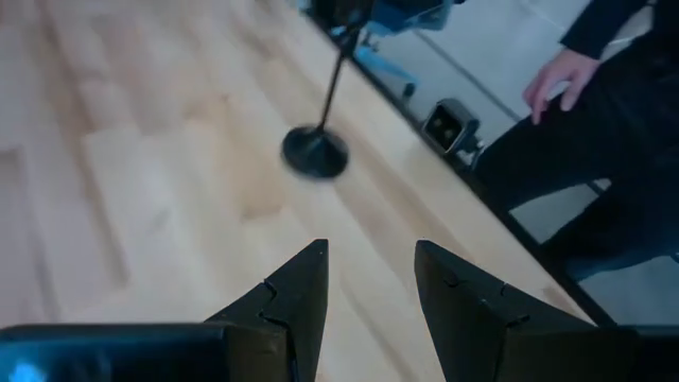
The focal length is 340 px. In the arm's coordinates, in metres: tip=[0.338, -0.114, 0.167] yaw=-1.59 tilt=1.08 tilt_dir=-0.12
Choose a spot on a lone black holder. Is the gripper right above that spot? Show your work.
Lone black holder: pixel (316, 149)
Going straight down, the gripper lands at: (313, 378)
Error right in the image ≈ -0.012 m
Error up in the image ≈ 0.190 m
Image right, in the arm's axes = (cos(yaw), sin(yaw)) = (cos(-1.59), sin(-1.59)) = (-0.019, -1.000)
Image up, in the arm's axes = (-sin(yaw), cos(yaw)) = (1.000, -0.019)
Move = error right × image right + error up × image up = -0.012 × (-0.019, -1.000) + 0.190 × (1.000, -0.019) = (0.190, 0.008) m
Goal = tip + move = (0.338, -0.114) + (0.190, 0.008) = (0.528, -0.106) m
Distance to move = √(0.190² + 0.008²) = 0.190 m
Lined up (within 0.02 m)? 0.190 ≥ 0.02, so no
